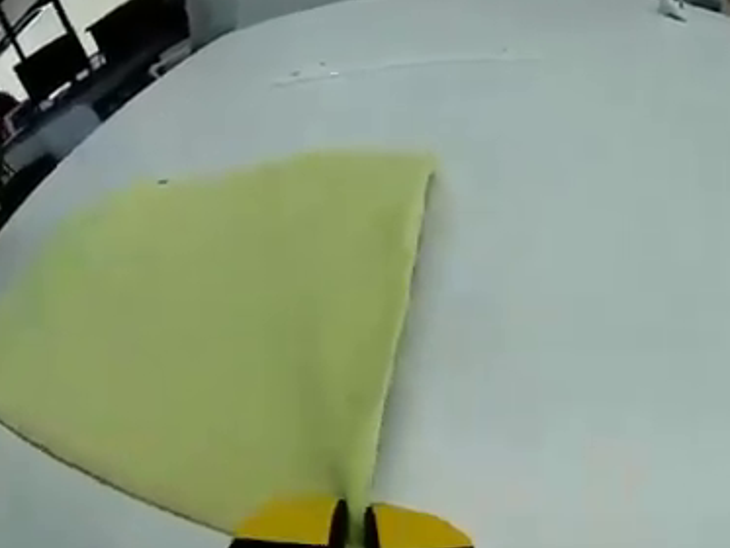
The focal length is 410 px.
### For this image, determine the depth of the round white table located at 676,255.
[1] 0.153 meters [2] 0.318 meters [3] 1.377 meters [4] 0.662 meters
1

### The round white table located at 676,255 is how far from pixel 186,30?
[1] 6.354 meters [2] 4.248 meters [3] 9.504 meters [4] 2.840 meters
4

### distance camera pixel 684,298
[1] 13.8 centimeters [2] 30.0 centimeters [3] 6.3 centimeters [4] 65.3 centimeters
1

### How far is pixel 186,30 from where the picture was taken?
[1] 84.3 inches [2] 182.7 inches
1

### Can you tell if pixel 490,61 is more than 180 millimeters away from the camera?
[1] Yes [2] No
1

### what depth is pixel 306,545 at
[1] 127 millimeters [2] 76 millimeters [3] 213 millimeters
2

